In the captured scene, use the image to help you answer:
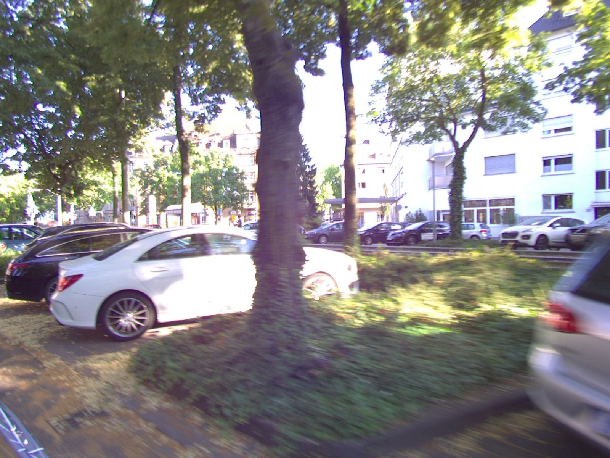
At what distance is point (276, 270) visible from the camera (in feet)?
18.2

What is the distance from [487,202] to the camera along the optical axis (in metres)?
30.8

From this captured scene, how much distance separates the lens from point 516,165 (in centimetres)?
2947

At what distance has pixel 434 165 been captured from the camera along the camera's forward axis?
17.7 meters

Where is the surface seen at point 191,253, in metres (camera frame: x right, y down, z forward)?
(-1.56, 0.34, 5.22)

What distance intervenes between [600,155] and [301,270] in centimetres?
2936

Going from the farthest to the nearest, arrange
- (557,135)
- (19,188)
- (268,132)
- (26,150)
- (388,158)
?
1. (388,158)
2. (19,188)
3. (557,135)
4. (26,150)
5. (268,132)

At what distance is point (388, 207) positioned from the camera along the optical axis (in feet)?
222

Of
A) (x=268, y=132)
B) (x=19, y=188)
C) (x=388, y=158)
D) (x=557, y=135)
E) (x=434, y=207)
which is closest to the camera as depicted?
(x=268, y=132)

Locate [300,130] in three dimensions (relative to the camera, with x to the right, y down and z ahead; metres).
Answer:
(-0.04, -0.89, 3.53)

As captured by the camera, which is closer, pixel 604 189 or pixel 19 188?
pixel 604 189

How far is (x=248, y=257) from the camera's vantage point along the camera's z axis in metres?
5.43

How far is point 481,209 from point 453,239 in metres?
21.6

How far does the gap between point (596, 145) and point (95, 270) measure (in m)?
31.9

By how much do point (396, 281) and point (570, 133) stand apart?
90.9ft

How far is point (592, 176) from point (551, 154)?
3.07 metres

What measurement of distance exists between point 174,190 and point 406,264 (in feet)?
208

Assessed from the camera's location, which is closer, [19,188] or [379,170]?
[19,188]

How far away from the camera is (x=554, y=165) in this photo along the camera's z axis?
27928 mm

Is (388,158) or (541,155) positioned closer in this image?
(541,155)

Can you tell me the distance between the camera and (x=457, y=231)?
60.6 ft

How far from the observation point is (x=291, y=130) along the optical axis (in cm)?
347

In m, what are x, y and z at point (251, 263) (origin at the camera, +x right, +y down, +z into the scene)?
(-0.76, 0.48, 5.44)
